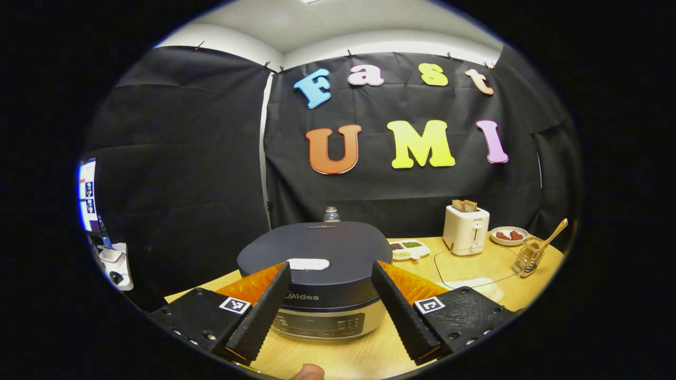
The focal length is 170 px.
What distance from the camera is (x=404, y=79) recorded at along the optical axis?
2.499 ft

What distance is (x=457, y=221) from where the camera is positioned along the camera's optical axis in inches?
17.54

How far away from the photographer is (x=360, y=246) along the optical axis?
21.8cm

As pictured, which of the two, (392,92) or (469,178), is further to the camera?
(392,92)

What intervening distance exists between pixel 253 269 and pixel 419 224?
2.679 feet

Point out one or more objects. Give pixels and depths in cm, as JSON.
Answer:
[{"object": "rice cooker", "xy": [317, 274], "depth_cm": 15.0}, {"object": "toaster", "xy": [466, 230], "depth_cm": 40.5}]

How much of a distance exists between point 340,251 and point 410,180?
71.7 cm

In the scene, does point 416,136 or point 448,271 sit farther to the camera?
point 416,136

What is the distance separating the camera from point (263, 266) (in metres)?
0.160

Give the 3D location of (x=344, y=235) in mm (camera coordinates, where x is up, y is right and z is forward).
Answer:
(-80, 13, 264)

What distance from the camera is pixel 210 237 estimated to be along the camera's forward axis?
69.9cm

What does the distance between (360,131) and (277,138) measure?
51.9 cm

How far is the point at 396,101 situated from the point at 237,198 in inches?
43.85

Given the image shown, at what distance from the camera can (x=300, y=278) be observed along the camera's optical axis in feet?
0.463

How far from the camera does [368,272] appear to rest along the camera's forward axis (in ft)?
0.486

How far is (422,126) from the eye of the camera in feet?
2.533

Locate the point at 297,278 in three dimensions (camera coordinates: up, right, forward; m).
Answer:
(-0.095, -0.038, 0.140)

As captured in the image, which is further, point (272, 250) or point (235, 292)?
point (272, 250)
